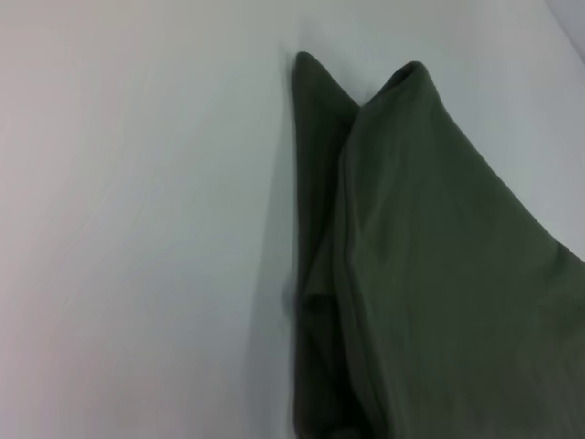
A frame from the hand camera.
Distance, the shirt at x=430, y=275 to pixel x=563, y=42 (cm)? 90.4 cm.
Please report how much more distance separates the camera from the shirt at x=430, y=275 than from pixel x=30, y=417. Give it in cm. 15.5 cm.
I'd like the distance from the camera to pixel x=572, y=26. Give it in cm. 106.2 cm.
